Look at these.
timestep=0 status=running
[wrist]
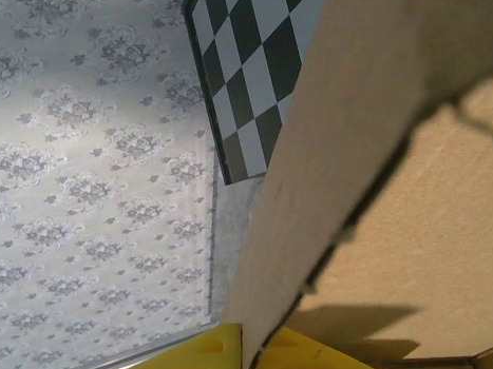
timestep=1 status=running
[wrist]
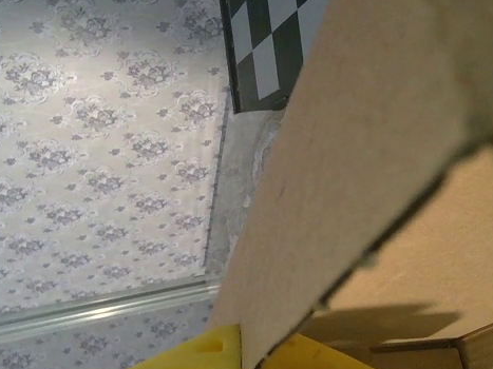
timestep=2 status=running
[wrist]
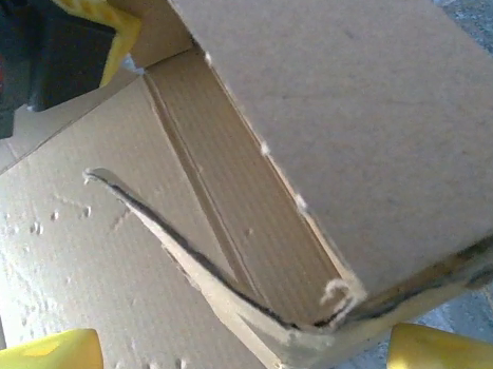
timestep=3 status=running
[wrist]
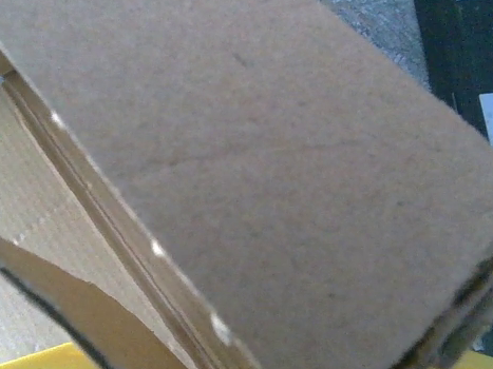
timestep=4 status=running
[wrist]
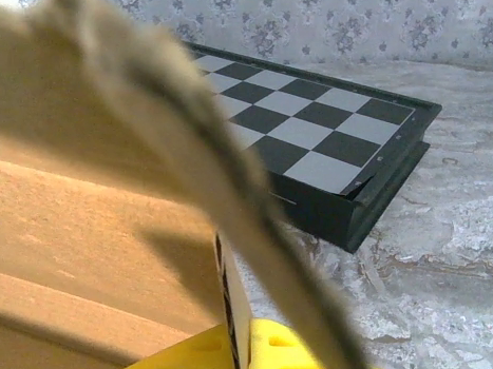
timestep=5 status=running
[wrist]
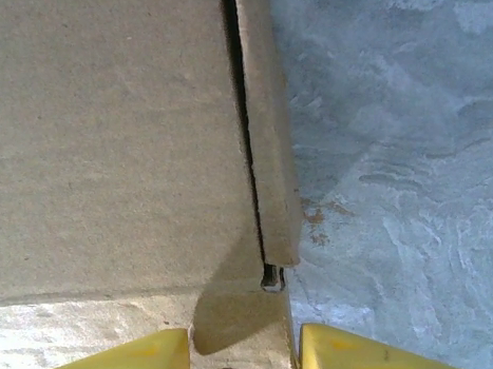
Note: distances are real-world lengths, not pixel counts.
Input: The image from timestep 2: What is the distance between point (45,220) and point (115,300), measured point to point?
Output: My estimate is 2.9 inches.
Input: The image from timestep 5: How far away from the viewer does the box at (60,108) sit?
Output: 3.5 inches.
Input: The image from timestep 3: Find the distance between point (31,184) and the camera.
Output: 8.1 inches or so.
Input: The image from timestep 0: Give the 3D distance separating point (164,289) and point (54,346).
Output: approx 8.2 inches
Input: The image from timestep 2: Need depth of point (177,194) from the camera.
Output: 8.9 inches.
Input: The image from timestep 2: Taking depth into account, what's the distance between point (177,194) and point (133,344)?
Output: Somewhere around 3.2 inches.
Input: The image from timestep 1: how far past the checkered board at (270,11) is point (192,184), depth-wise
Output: About 14.4 inches.
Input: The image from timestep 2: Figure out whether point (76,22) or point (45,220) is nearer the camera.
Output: Point (76,22) is closer to the camera.
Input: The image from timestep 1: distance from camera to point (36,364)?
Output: Depth: 28.0 inches.
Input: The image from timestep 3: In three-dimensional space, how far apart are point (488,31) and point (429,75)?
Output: I'd say 1.6 inches.
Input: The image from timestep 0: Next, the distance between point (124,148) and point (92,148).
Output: Looks like 1.5 inches.
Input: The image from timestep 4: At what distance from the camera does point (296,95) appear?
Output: Around 15.3 inches.
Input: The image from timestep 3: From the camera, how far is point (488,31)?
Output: Point (488,31) sits about 6.0 inches away.
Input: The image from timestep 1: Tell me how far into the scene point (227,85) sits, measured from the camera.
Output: Around 21.4 inches.
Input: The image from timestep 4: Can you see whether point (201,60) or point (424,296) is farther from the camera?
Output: The farther one is point (201,60).
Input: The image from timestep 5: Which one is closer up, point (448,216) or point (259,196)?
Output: Point (259,196), it seems.
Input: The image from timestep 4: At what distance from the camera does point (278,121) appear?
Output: Approximately 13.5 inches.
